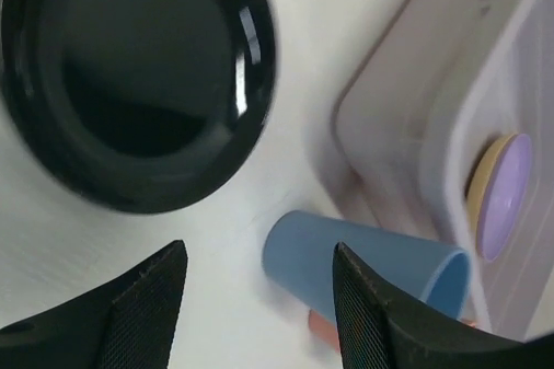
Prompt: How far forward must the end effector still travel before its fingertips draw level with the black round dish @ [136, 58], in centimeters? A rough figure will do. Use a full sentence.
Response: To be level with the black round dish @ [136, 58], the gripper must still advance 10 cm.

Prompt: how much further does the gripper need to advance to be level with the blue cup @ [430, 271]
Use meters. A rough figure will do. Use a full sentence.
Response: The axial distance from the jaws to the blue cup @ [430, 271] is 0.04 m.

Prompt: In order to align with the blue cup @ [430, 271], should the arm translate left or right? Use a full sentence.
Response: Relative to the gripper, the blue cup @ [430, 271] is on the right.

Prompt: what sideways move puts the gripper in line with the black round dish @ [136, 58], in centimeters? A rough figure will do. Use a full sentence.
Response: The sideways correction needed to align the end effector with the black round dish @ [136, 58] is 6 cm left.

